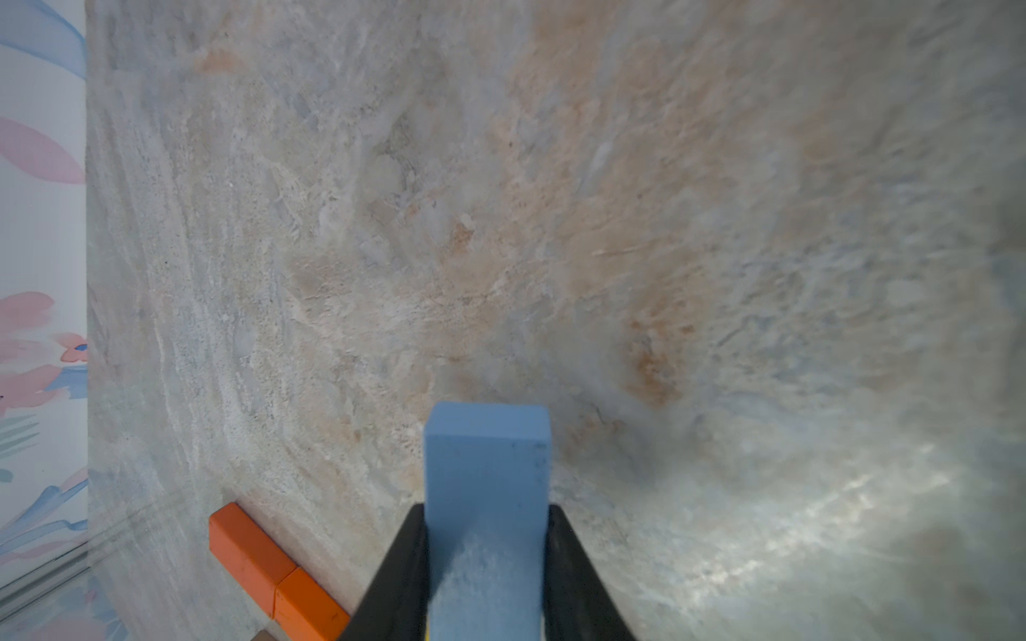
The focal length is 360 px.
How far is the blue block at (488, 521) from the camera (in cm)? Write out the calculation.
Physical span ≈ 2.9 cm
Opposite edges: (426, 521), (546, 521)
Span in pixels = 546 − 426 = 120 px
Depth = focal length × physical span ÷ span in pixels = 360 × 2.9 ÷ 120 = 8.7 cm
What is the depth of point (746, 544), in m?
0.090
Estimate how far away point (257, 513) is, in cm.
21.5
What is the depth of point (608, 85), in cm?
8.3
